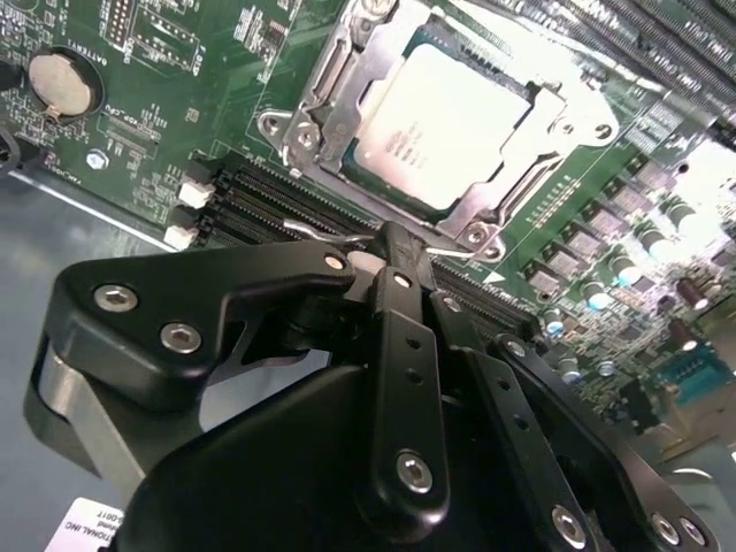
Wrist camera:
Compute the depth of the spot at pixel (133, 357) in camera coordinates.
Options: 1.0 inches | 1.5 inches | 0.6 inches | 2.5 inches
2.5 inches

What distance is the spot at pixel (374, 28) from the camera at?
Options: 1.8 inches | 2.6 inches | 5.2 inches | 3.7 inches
5.2 inches

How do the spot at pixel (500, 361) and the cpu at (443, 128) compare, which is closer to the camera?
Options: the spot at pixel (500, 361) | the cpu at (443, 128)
the spot at pixel (500, 361)

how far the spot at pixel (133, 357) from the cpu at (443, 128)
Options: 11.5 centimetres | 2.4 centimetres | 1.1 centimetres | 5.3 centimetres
11.5 centimetres

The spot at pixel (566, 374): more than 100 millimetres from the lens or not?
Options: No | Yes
Yes

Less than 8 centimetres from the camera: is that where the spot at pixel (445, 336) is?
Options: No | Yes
No

